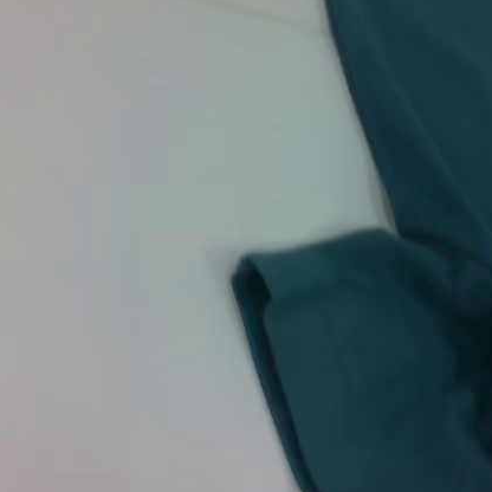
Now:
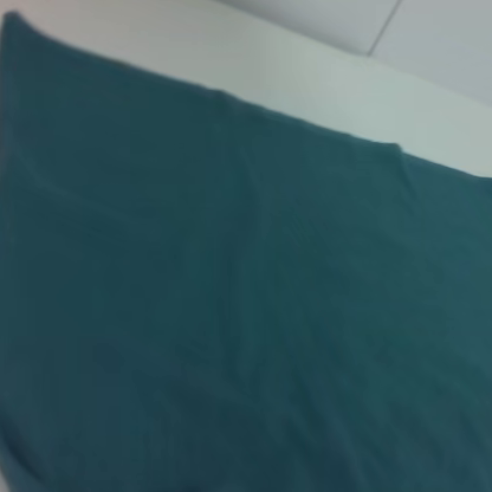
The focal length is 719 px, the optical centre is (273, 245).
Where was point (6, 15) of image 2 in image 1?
out of view
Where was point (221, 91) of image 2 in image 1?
out of view
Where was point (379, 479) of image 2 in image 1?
out of view
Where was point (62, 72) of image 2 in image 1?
out of view
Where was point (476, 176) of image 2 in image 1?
out of view
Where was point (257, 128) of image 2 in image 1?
out of view
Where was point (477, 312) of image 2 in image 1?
out of view
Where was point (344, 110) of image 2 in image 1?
out of view
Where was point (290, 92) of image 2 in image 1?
out of view
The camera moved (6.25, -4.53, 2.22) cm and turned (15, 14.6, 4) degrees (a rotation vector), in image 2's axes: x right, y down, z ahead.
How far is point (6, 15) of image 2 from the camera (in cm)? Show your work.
In image 1: out of view, so can't triangulate
Depth ≈ 56.7 cm
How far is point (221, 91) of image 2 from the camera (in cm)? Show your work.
In image 1: out of view, so can't triangulate
Depth ≈ 64.7 cm
